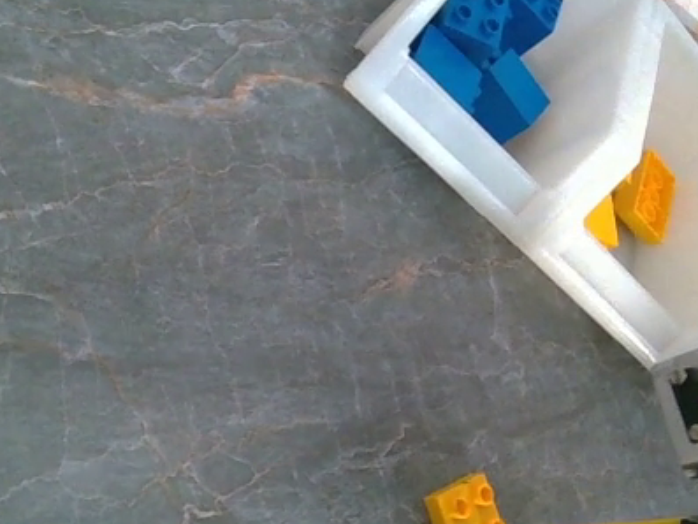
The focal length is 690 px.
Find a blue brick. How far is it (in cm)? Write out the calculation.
Position in the image: (510, 101)
Edges: (483, 71), (528, 125)
Size in pixels = √((528 − 483)² + (125 − 71)²) = 70 px
Actual size ≈ 3.7 cm
Distance = focal length × actual size ÷ size in pixels = 690 × 3.7 ÷ 70 = 36.5 cm
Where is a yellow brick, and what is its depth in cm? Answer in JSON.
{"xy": [465, 514], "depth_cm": 29.5}
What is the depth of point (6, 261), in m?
0.23
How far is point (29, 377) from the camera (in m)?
0.22
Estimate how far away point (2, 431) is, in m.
0.21
